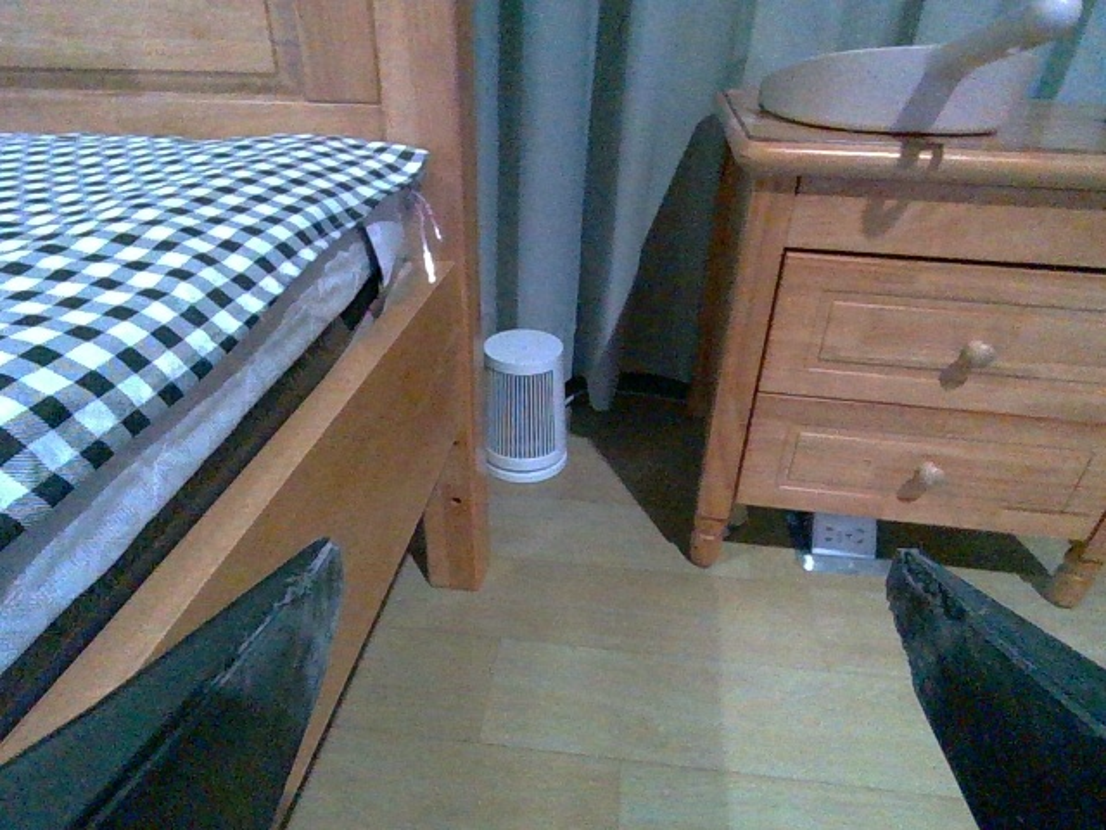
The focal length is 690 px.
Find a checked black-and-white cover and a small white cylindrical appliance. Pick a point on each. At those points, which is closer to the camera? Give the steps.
Checked black-and-white cover: pixel (154, 260), depth ≈ 29.1 cm
Small white cylindrical appliance: pixel (524, 403), depth ≈ 93.5 cm
Depths: 29.1 < 93.5
Answer: checked black-and-white cover
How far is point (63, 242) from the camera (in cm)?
30.3
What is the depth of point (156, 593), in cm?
26.6
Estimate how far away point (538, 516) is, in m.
0.929
